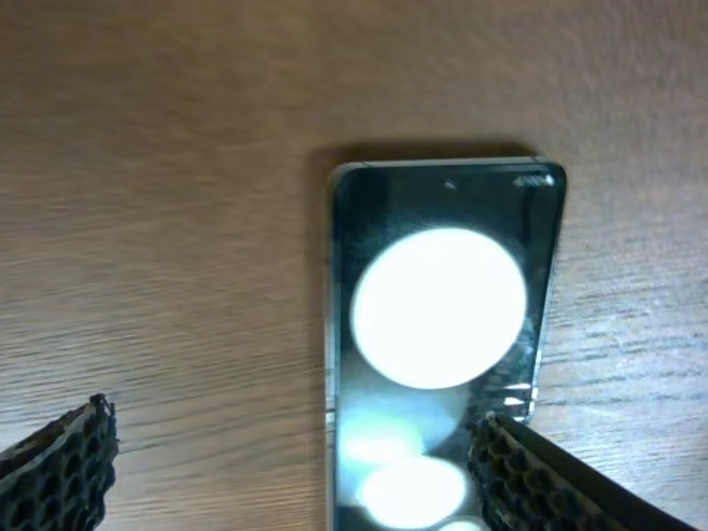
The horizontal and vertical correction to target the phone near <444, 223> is 4.3cm right and 2.1cm up.
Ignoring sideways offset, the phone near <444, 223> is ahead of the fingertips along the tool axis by 6.3cm.
